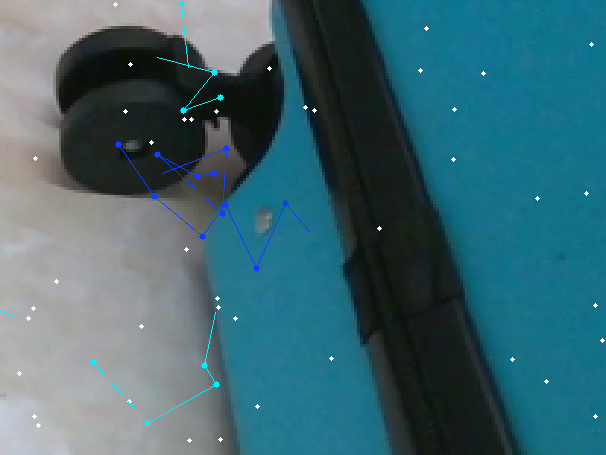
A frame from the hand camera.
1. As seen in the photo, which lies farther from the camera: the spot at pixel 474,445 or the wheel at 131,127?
the wheel at 131,127
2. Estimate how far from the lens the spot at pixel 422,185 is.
21cm
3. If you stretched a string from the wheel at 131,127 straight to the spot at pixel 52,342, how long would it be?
8cm
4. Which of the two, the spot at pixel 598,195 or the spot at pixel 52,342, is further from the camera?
the spot at pixel 52,342
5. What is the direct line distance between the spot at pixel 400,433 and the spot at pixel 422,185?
6cm
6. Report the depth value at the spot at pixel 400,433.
20cm
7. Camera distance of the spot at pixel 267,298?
27cm
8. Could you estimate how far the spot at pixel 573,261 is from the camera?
17cm
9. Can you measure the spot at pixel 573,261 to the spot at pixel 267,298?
11cm
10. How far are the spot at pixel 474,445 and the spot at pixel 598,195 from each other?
6cm
